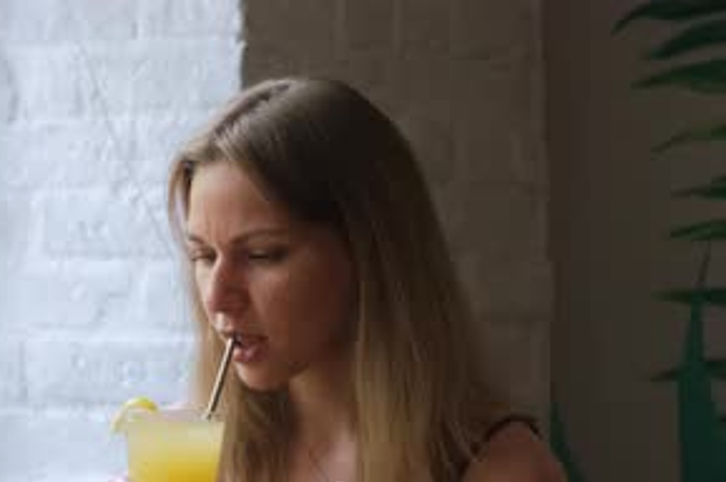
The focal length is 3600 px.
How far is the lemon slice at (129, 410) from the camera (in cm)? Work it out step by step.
Edges: (110, 426), (155, 401)
Real span ≈ 3.5 cm
Span in the image = √((155 − 110)² + (426 − 401)²) = 51 px
Distance from the camera = focal length × real span / span in the image = 3600 × 3.5 / 51 = 247.1 cm
